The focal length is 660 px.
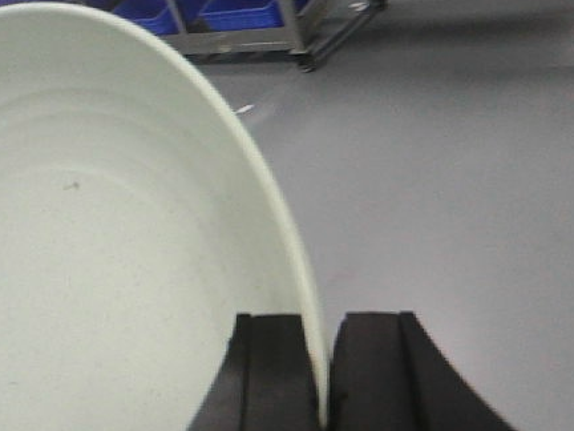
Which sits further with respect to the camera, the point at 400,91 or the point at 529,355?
the point at 400,91

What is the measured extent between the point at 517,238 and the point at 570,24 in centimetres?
122.2

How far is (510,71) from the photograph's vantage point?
2253 mm

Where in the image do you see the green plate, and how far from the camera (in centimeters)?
(61, 282), 20.0 centimeters

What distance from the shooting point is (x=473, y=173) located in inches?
72.91

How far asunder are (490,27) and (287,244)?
270.2cm

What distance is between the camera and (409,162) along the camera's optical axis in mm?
2001

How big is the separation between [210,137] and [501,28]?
2.647m

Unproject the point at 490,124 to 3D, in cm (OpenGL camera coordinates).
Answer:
(63.6, 28.4, -202.4)

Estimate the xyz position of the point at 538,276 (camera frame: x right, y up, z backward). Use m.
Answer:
(0.564, -0.136, -1.468)

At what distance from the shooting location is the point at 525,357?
131.6 centimetres

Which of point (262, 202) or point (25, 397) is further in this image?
point (25, 397)

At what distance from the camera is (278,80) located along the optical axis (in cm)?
285.1

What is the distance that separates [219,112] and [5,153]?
8.5 centimetres

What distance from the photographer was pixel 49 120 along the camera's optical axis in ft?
0.620

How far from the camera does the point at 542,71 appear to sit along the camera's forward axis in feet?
7.160

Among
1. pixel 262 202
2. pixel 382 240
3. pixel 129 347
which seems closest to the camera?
pixel 262 202

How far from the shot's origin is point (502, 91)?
2162 millimetres
